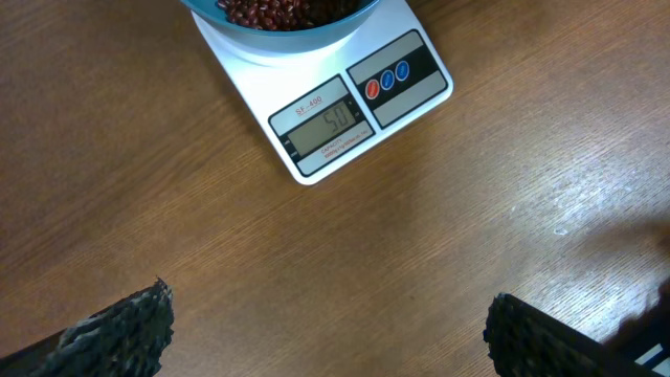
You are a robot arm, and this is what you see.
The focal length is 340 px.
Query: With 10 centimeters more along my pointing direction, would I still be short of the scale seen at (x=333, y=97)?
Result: Yes
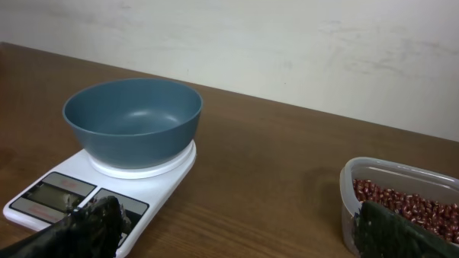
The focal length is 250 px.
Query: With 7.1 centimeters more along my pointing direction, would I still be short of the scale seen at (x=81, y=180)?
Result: Yes
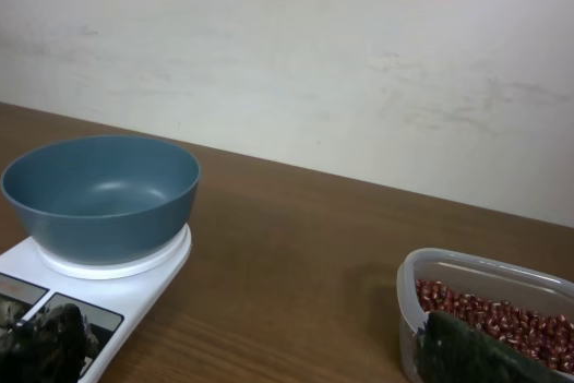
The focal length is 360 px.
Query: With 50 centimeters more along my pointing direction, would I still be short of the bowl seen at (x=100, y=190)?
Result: No
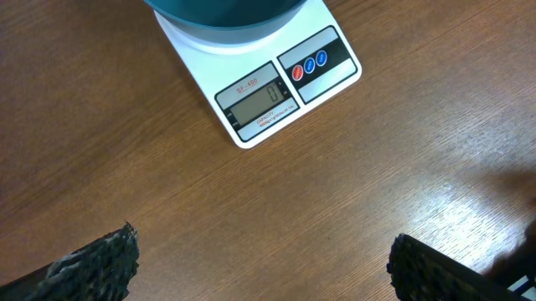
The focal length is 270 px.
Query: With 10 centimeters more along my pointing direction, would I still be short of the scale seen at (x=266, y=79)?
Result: Yes
